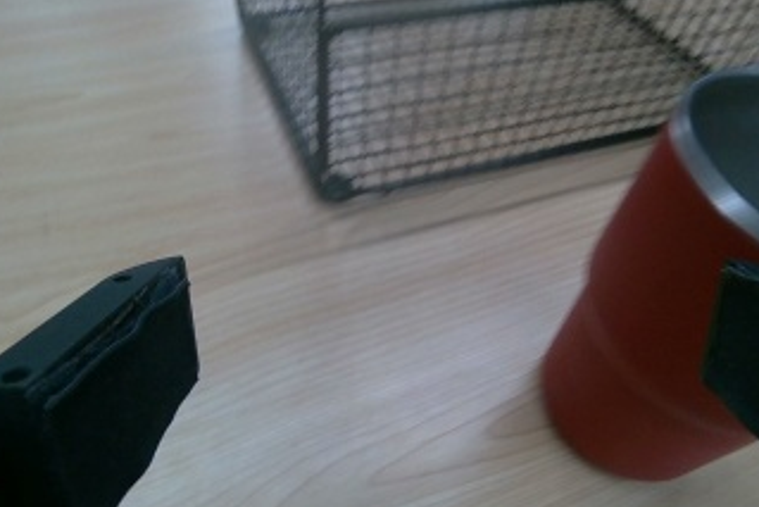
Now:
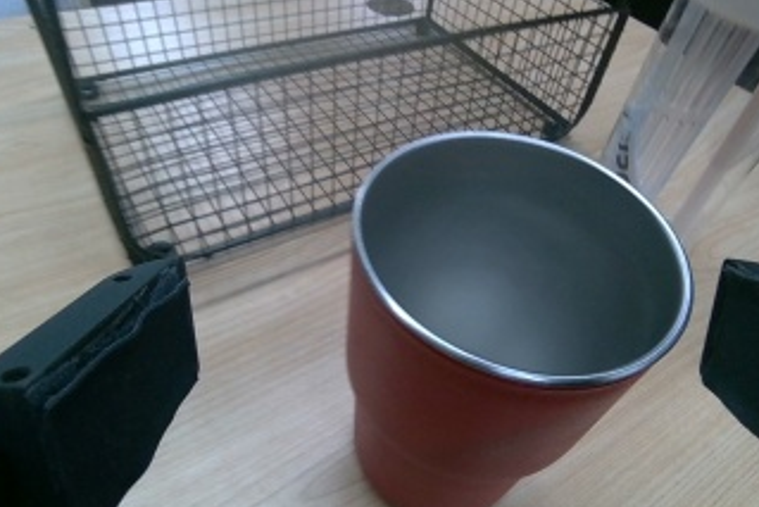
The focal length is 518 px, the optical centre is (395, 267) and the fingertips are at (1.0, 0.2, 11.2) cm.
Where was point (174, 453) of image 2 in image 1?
[363, 374]
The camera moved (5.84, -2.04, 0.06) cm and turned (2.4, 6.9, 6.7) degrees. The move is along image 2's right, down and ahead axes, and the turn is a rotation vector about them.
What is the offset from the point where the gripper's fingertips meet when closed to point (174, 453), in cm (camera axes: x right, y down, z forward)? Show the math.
Same point in image 1: (363, 374)
Lens distortion: small
With the camera's turn undone = (363, 374) rotated by (-2.4, -6.9, -6.7) degrees = (314, 405)
Parallax in x = 314 − 174 = 140 px
Pixels from centre = 314 − 395 = -81 px
Depth = (focal length × move right − pixels from centre × move ahead) ÷ parallax = (518 × 5.84 − (-81) × 0.06) ÷ 140 = (3025.12 − (-4.86)) ÷ 140 = 3029.98 ÷ 140 = 21.6 cm
Right of the camera = (x − centre x) × depth ÷ focal length = (174 − 395) × 21.6 ÷ 518 = -9.2 cm
Down from the camera = (y − centre y) × depth ÷ focal length = (453 − 267) × 21.6 ÷ 518 = 7.8 cm
From the fingertips = (right, down, depth) − fingertips = (-9.2, 7.8, 21.6) − (1.0, 0.2, 11.2) = (-10.2, 7.6, 10.4) cm
Between the fingers? no
